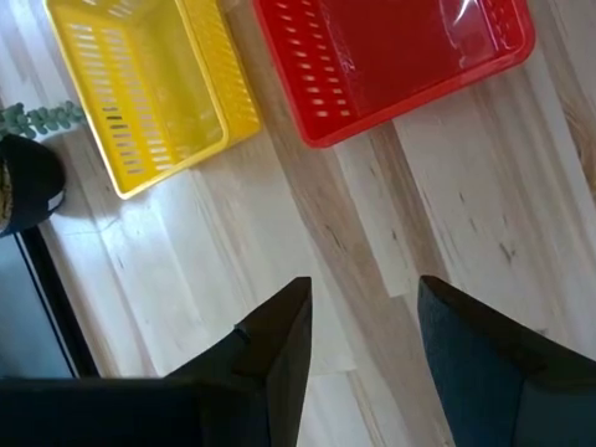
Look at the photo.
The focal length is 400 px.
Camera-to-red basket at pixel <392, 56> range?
24.0 cm.

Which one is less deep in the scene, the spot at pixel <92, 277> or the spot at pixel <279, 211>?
The spot at pixel <279, 211>.

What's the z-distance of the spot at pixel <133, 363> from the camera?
43.3 cm.

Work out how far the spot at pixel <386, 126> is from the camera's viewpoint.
25.3 cm.

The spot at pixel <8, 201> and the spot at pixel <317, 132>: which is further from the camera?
The spot at pixel <8, 201>.

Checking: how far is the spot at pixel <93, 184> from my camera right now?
41.0 cm.

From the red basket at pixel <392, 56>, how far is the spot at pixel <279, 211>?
13.4 cm.

